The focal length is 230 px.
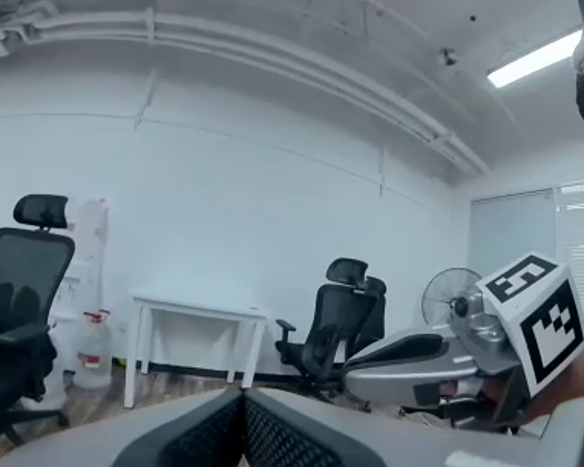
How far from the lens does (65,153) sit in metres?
1.34

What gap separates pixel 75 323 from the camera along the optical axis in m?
1.04

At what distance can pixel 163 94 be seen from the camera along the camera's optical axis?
1.74 metres

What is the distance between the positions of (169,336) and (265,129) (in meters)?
1.95

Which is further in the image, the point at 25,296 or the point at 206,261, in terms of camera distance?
the point at 206,261

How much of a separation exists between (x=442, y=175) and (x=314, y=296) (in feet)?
7.97

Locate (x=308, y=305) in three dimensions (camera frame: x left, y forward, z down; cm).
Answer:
(-16.2, 198.4, 62.2)

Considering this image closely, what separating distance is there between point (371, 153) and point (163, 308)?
242.4 cm

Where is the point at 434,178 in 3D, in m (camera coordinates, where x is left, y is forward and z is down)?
(-1.810, 2.886, -0.737)

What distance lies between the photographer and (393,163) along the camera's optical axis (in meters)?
2.60

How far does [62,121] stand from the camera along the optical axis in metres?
1.35

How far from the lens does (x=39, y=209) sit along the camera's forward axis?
0.72m

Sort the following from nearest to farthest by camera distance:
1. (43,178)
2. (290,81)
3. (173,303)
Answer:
(173,303) → (43,178) → (290,81)

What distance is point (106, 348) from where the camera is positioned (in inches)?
42.93

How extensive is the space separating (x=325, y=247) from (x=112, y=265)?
1788 mm

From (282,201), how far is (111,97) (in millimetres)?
1777

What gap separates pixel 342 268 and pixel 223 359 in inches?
46.96

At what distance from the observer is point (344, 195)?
2260mm

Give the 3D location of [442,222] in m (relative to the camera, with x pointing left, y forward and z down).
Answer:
(-1.890, 2.836, -0.190)

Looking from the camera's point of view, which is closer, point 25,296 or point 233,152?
point 25,296

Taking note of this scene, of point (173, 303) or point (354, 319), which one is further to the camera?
point (354, 319)

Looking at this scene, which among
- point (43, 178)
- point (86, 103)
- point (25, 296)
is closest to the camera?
point (25, 296)

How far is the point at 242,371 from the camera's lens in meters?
1.68
